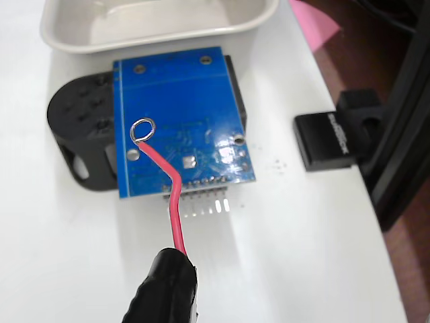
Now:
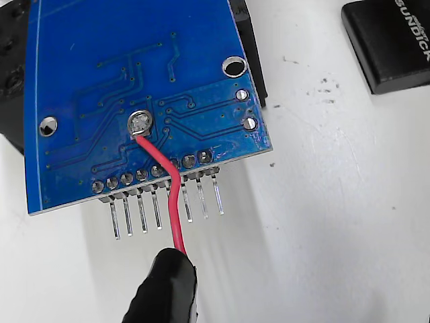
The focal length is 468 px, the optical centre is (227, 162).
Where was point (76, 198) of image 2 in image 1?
[152, 193]
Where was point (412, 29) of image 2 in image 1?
[336, 133]
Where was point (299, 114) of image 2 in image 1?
[261, 178]
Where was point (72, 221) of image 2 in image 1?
[111, 225]
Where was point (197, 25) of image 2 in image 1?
[220, 116]
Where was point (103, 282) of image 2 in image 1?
[131, 264]
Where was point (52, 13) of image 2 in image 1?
[130, 90]
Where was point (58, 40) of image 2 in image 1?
[136, 108]
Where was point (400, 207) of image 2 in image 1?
[318, 235]
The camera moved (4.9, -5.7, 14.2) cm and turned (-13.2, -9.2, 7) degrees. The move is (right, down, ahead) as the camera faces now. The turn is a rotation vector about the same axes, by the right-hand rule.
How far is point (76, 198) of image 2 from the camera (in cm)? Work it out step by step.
Same point in image 1: (152, 193)
Lens distortion: too large to triangulate
Depth ≈ 14.9 cm
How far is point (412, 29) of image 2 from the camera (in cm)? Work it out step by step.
Same point in image 1: (336, 133)
Lens distortion: too large to triangulate
Depth ≈ 22.1 cm
